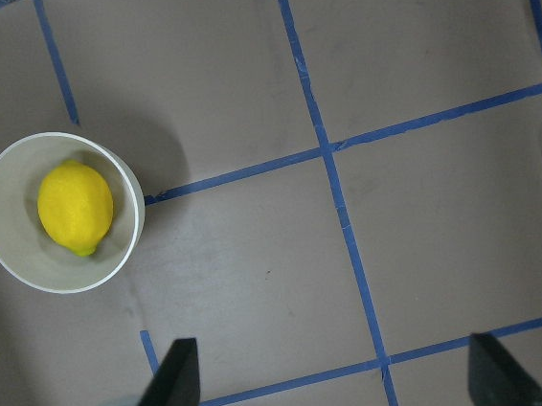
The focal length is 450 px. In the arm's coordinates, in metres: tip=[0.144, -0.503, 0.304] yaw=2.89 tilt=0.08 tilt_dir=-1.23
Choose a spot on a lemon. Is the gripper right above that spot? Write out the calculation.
Lemon: pixel (76, 199)
Where the gripper would land: (322, 225)
Gap right in the picture: about -0.234 m
Gap up in the picture: about 0.036 m
Picture right, in the arm's axes = (cos(yaw), sin(yaw)) = (cos(2.89), sin(2.89)) = (-0.969, 0.249)
Picture up, in the arm's axes = (-sin(yaw), cos(yaw)) = (-0.249, -0.969)
Move = gap right * picture right + gap up * picture up = -0.234 * (-0.969, 0.249) + 0.036 * (-0.249, -0.969) = (0.218, -0.093) m
Target = tip + move = (0.144, -0.503) + (0.218, -0.093) = (0.362, -0.596) m
Length of the move = sqrt(0.218^2 + (-0.093)^2) = 0.237 m
Lined up (within 0.02 m)? 0.237 >= 0.02, so no
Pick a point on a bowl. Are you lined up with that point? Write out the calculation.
Bowl: pixel (43, 264)
Where the gripper would land: (322, 225)
Gap right in the picture: about -0.278 m
Gap up in the picture: about -0.029 m
Picture right, in the arm's axes = (cos(yaw), sin(yaw)) = (cos(2.89), sin(2.89)) = (-0.969, 0.249)
Picture up, in the arm's axes = (-sin(yaw), cos(yaw)) = (-0.249, -0.969)
Move = gap right * picture right + gap up * picture up = -0.278 * (-0.969, 0.249) + (-0.029) * (-0.249, -0.969) = (0.277, -0.041) m
Target = tip + move = (0.144, -0.503) + (0.277, -0.041) = (0.421, -0.544) m
Length of the move = sqrt(0.277^2 + (-0.041)^2) = 0.280 m
Lined up (within 0.02 m)? 0.280 >= 0.02, so no
